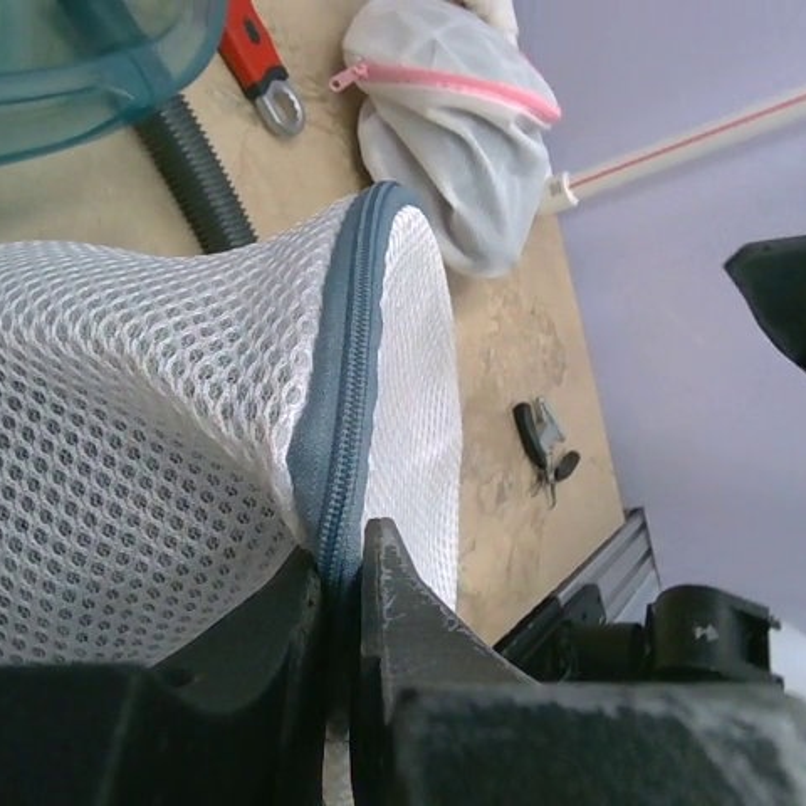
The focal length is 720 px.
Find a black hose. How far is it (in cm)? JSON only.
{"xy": [172, 135], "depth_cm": 31.5}
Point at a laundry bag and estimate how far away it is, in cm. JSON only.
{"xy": [113, 420], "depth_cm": 13.6}
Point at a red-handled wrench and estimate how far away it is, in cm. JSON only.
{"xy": [247, 46], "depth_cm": 37.5}
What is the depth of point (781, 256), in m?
0.28
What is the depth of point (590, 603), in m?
0.63
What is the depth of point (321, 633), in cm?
10.1
